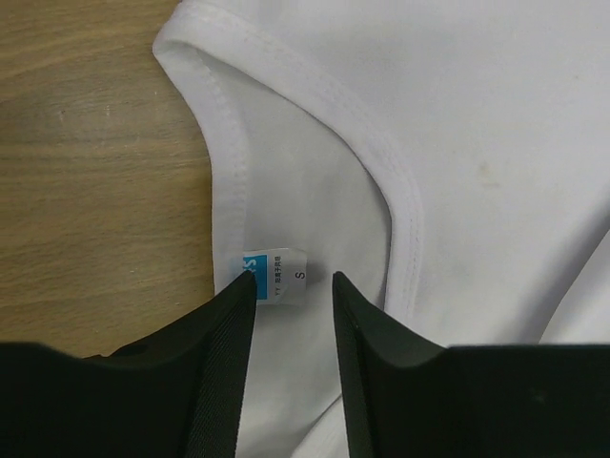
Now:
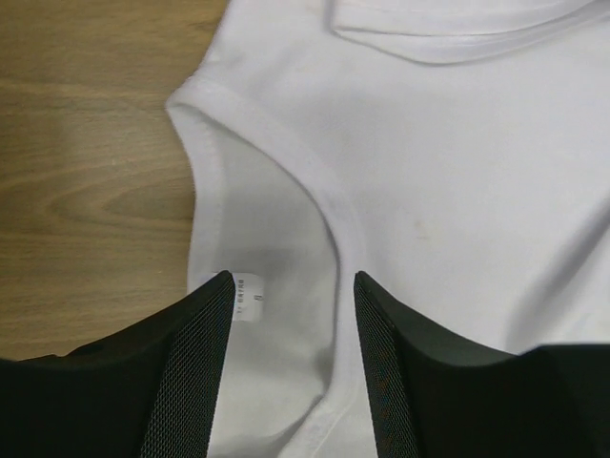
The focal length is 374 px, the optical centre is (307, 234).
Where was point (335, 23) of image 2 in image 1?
out of view
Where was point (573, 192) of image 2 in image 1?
out of view
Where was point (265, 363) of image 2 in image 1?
hidden
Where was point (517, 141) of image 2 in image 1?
out of view
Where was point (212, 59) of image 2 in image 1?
out of view
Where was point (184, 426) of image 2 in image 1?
on the gripper
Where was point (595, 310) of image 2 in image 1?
out of view
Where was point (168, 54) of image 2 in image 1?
out of view
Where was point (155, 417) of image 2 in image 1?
on the gripper
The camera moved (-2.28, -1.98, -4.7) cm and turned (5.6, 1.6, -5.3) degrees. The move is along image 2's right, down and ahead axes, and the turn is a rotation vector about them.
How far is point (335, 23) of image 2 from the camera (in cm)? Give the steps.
Same point in image 1: out of view, so can't triangulate
Depth by eye ≈ 16.8 cm
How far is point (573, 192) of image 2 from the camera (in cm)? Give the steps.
Same point in image 1: out of view, so can't triangulate
Depth by eye ≈ 21.0 cm
